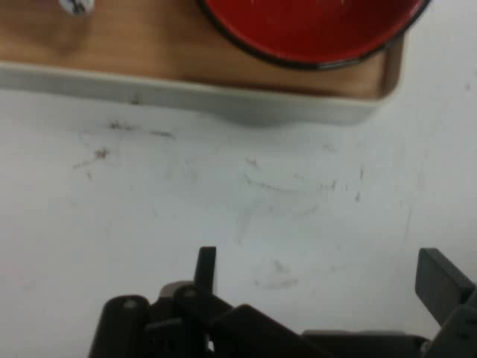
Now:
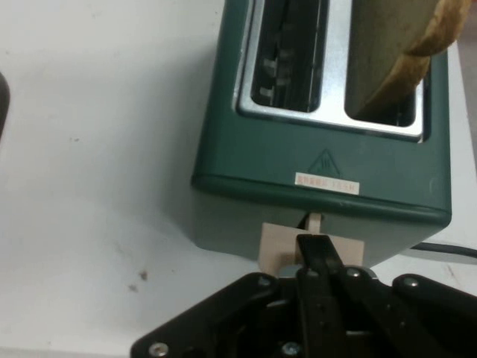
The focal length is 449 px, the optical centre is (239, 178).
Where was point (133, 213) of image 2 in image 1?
out of view
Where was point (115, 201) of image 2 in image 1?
out of view
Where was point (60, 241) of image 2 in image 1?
out of view
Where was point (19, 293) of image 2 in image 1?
out of view
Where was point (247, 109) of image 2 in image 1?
out of view
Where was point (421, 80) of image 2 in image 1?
out of view
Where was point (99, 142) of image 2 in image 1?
out of view
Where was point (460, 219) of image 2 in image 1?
out of view
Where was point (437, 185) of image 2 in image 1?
out of view
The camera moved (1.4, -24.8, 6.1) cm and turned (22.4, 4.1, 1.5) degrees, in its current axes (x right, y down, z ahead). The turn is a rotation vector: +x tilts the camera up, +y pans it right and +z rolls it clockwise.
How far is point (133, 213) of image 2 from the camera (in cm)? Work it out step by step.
Match in image 1: out of view, so can't triangulate
Estimated depth ≈ 36.9 cm
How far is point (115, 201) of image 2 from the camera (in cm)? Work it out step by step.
Match in image 1: out of view, so can't triangulate
Estimated depth ≈ 37.1 cm
